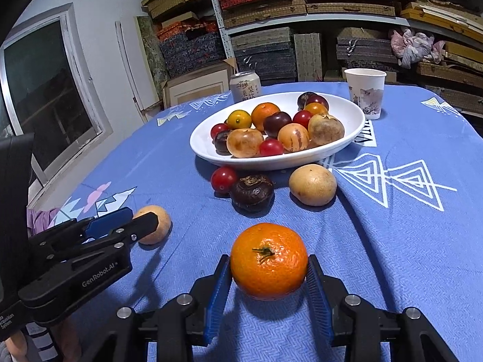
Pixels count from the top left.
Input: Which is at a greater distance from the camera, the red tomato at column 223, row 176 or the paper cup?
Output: paper cup
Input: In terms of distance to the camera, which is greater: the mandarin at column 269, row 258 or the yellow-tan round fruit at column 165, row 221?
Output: yellow-tan round fruit
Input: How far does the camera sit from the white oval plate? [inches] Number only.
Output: 11.5
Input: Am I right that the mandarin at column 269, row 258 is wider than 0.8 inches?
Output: yep
